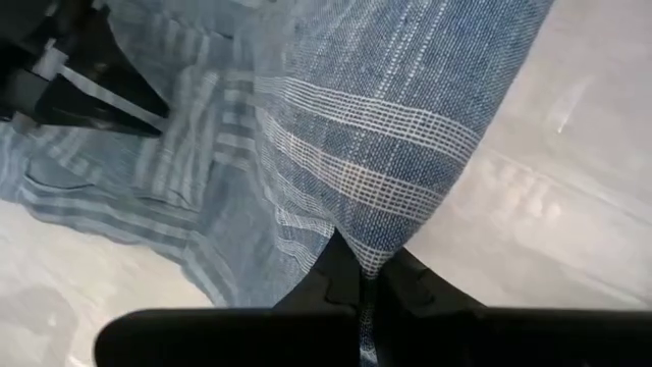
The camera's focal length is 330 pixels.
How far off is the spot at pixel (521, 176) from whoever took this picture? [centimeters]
23.6 centimeters

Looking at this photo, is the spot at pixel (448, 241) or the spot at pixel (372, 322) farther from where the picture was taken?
the spot at pixel (448, 241)

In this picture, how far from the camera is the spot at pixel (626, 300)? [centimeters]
22.2 centimeters

